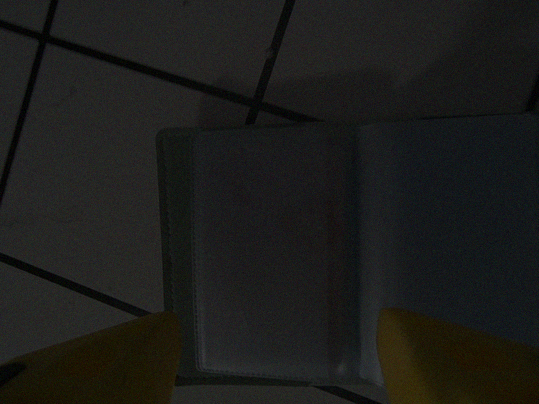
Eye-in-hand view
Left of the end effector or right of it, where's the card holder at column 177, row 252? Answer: left
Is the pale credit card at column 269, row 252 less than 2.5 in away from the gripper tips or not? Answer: yes
